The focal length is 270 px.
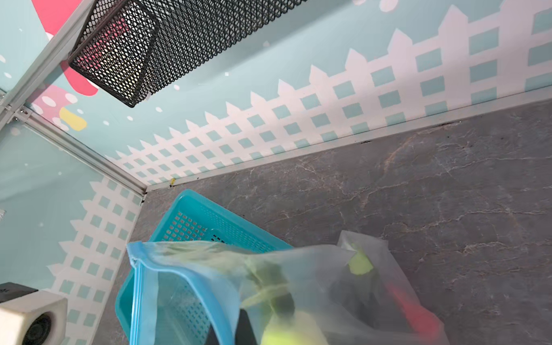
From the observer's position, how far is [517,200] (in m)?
0.39

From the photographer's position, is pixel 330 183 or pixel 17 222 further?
pixel 17 222

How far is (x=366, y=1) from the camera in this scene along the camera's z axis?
381 millimetres

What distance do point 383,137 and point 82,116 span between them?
2.285 ft

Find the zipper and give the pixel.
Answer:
(136,321)

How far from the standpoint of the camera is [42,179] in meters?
0.64

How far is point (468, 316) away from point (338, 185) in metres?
0.24

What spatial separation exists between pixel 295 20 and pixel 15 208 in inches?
29.55

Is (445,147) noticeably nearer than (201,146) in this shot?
Yes

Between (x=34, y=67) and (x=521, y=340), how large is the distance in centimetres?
81.4

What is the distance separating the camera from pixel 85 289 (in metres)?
0.69

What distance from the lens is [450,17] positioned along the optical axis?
39.1 cm

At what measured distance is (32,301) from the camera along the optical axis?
0.13 metres

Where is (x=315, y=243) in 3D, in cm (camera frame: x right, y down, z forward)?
(6.2, 11.2, 47.4)

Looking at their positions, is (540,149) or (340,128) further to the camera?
(340,128)

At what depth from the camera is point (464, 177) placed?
0.43 metres

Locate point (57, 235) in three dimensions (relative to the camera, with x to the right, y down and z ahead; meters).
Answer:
(-0.592, 0.160, 0.647)

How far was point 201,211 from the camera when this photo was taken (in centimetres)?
55.7
